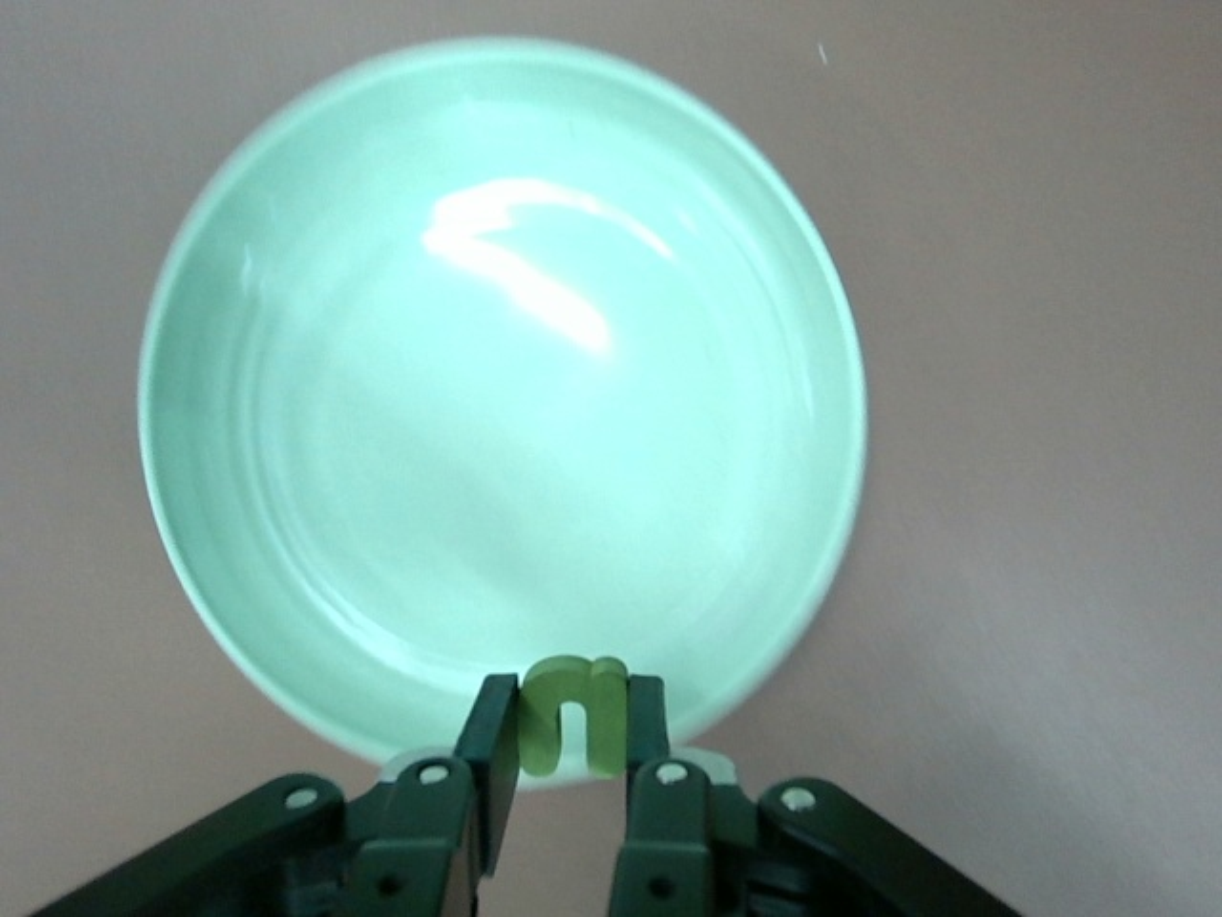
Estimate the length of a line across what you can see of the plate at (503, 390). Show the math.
Actual span: about 19.8 cm
Edge pixels: (141, 420), (859, 370)
Span in the image = sqrt((859 - 141)^2 + (420 - 370)^2) = 720 px
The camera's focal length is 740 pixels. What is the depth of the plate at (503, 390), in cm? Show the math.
Depth = focal length * actual span / span in the image = 740 * 19.8 / 720 = 20.4 cm
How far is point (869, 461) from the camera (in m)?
0.220
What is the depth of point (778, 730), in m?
0.226
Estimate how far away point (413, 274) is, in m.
0.222
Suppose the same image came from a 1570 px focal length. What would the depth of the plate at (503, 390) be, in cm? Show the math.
Depth = focal length * actual span / span in the image = 1570 * 19.8 / 720 = 43.2 cm
